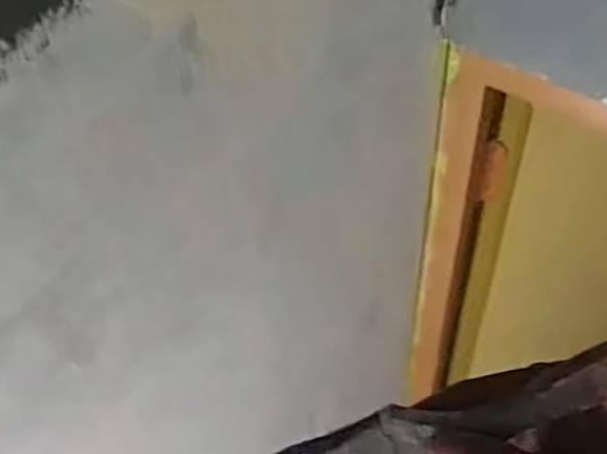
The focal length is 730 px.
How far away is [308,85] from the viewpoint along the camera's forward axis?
64.8 cm

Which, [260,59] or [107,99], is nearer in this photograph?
[107,99]

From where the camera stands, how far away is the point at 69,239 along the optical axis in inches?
18.88

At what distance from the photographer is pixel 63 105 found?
0.43 m

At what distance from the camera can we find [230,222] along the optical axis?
0.64 metres

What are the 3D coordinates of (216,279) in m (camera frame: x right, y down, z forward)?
(-0.078, 0.048, 0.656)

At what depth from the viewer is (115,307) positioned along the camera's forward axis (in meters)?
0.55

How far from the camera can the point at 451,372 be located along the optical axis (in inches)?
52.19

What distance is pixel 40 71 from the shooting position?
16.18 inches

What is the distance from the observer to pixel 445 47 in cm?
86.9

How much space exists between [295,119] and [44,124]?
26.8 cm

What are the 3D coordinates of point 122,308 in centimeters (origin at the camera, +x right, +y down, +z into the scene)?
(-13.7, 6.3, 55.5)

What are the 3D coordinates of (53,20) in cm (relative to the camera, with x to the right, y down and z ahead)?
(-13.3, -10.9, 40.6)

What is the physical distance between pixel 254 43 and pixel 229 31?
33 millimetres

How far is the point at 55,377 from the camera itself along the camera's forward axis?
528mm

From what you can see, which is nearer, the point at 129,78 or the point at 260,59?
the point at 129,78

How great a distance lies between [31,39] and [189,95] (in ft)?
0.47

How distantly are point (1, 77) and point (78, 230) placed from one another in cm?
12.2

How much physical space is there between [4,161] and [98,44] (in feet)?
0.28

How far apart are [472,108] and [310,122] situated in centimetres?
30.8

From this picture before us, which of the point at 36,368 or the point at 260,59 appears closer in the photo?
the point at 36,368
